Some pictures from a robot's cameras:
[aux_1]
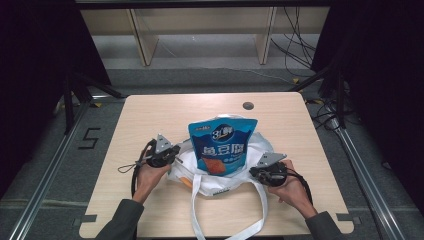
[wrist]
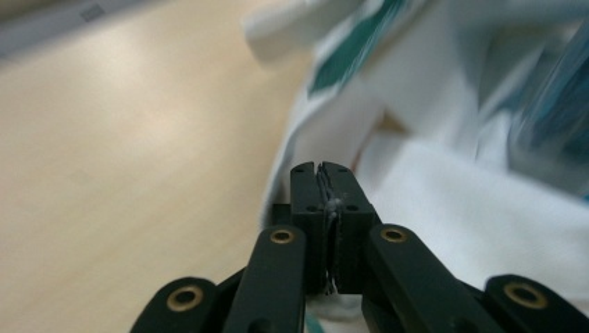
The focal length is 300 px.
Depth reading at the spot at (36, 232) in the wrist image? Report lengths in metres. Approximately 0.19m
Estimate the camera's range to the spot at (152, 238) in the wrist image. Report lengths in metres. Approximately 0.17m
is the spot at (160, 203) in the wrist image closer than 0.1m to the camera No
